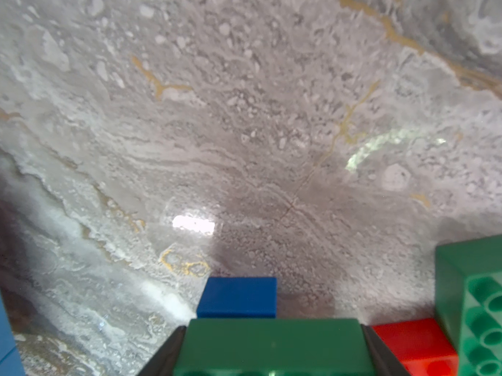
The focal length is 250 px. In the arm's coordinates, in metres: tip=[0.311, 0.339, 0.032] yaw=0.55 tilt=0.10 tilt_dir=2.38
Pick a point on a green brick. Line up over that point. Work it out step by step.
Green brick: at (272, 359)
Where the gripper would land: (272, 340)
Offset right in the image: about 0.000 m
Offset up in the image: about 0.009 m (as if seen from straight overhead; perspective puts the point's pixel below the landing spot)
Image right, in the arm's axes = (cos(yaw), sin(yaw)) = (cos(0.55), sin(0.55)) = (0.853, 0.523)
Image up, in the arm's axes = (-sin(yaw), cos(yaw)) = (-0.523, 0.853)
Move = offset right * image right + offset up * image up = 0.000 * (0.853, 0.523) + 0.009 * (-0.523, 0.853) = (-0.005, 0.008) m
Target = tip + move = (0.311, 0.339) + (-0.005, 0.008) = (0.306, 0.347) m
Distance to move = sqrt((-0.005)^2 + 0.008^2) = 0.009 m
Lined up to begin with (within 0.02 m)? 0.009 < 0.02, so yes
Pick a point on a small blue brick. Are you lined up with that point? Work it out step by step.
Small blue brick: at (236, 297)
Where the gripper would land: (272, 340)
Offset right in the image: about -0.016 m
Offset up in the image: about 0.011 m
Image right, in the arm's axes = (cos(yaw), sin(yaw)) = (cos(0.55), sin(0.55)) = (0.853, 0.523)
Image up, in the arm's axes = (-sin(yaw), cos(yaw)) = (-0.523, 0.853)
Move = offset right * image right + offset up * image up = -0.016 * (0.853, 0.523) + 0.011 * (-0.523, 0.853) = (-0.019, 0.001) m
Target = tip + move = (0.311, 0.339) + (-0.019, 0.001) = (0.292, 0.340) m
Distance to move = sqrt((-0.019)^2 + 0.001^2) = 0.019 m
Lined up (within 0.02 m)? 0.019 < 0.02, so yes
